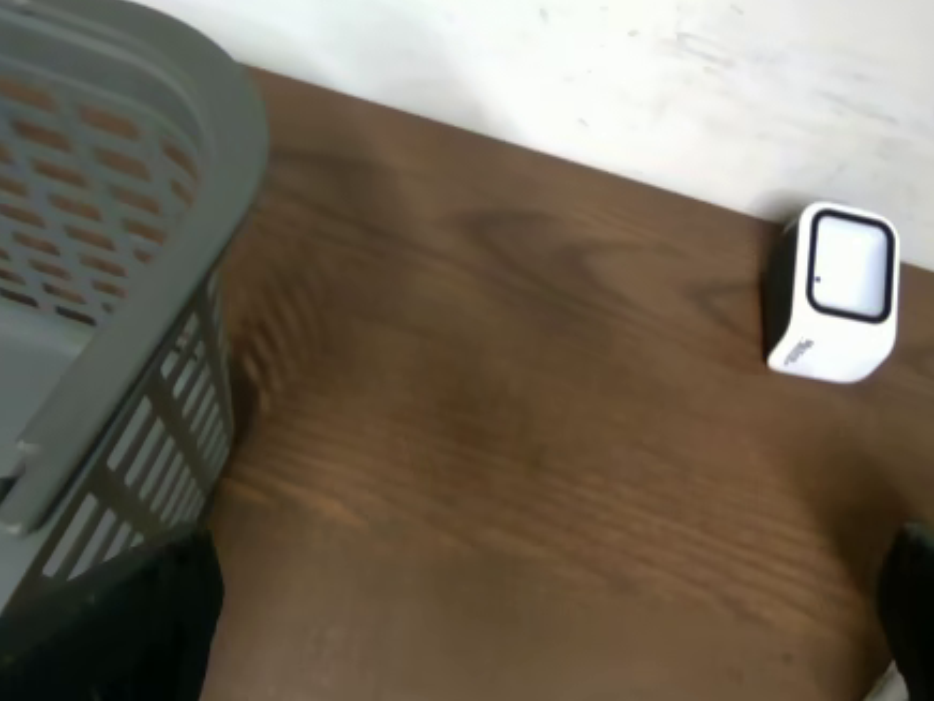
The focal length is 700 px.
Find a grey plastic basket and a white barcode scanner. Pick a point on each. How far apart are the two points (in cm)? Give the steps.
Grey plastic basket: at (61, 136), depth ~ 33.4 cm
White barcode scanner: at (836, 254), depth ~ 53.8 cm
Offset across the image ~ 46.2 cm
Depth offset = 53.8 - 33.4 = 20.4 cm
Straight-line distance = sqrt(offset across the image**2 + depth offset**2) = sqrt(46.2**2 + 20.4**2) = 50.5 cm
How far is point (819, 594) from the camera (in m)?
0.49
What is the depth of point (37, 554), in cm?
20.3
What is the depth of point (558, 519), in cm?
47.5
